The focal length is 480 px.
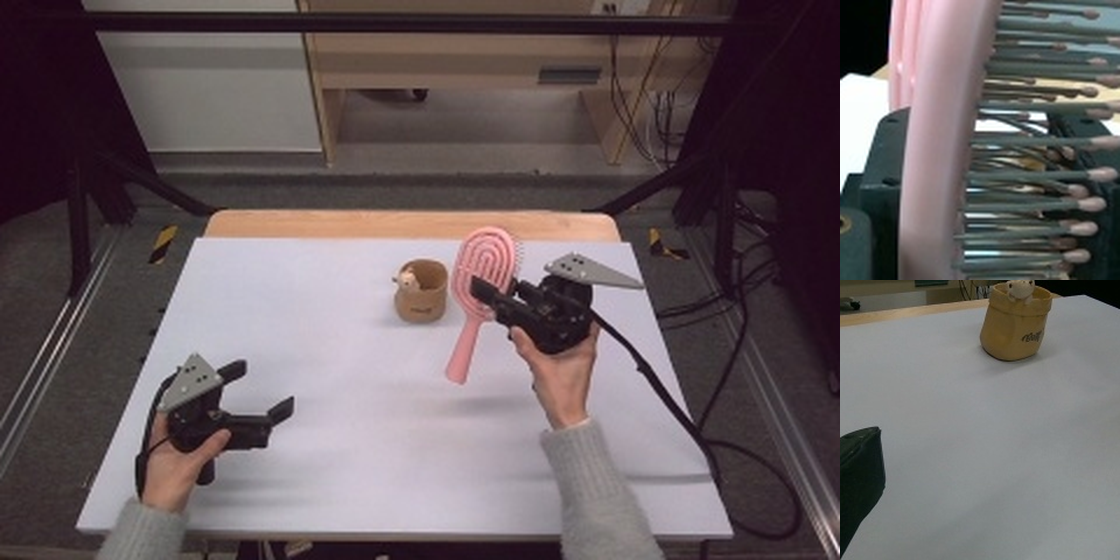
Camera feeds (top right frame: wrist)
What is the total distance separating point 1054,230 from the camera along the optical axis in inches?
3.34

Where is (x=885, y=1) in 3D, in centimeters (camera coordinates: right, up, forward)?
(-32.4, 47.5, 161.1)

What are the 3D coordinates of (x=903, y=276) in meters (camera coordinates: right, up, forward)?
(-0.011, -0.020, 0.072)

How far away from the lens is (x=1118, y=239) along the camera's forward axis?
0.273 ft

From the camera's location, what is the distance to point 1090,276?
8.8 centimetres

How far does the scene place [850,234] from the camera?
0.07m

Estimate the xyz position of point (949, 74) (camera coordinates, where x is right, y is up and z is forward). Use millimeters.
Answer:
(-4, 8, 61)

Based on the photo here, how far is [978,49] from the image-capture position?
60 millimetres

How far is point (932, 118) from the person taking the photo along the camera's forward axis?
6.3 centimetres

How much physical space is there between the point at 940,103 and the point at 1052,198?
0.102 ft

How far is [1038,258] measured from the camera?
8.7 cm

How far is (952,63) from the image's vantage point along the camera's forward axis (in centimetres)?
6.1

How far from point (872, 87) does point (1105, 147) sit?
1.814 feet

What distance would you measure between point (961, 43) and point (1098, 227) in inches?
1.67

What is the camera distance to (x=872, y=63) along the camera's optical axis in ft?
5.67
